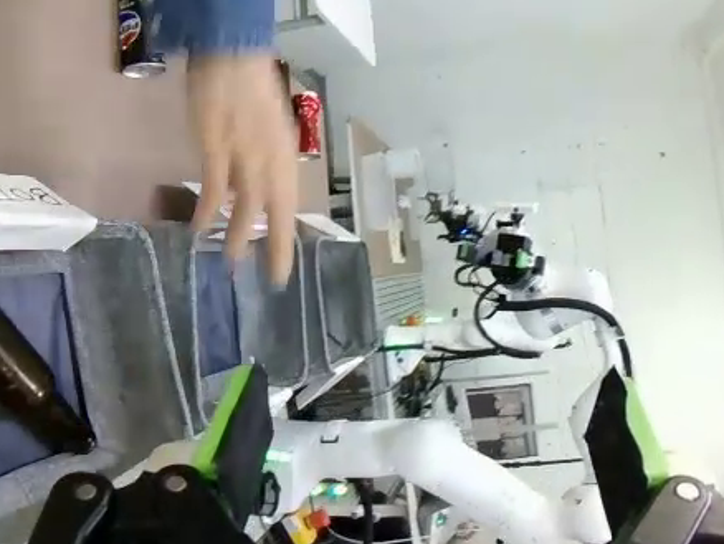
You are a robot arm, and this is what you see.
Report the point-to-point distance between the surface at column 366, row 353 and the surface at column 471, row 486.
12.8 inches
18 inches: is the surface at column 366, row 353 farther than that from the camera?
Yes
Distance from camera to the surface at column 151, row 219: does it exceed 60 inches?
No
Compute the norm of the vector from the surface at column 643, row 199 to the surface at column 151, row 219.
126.9 inches
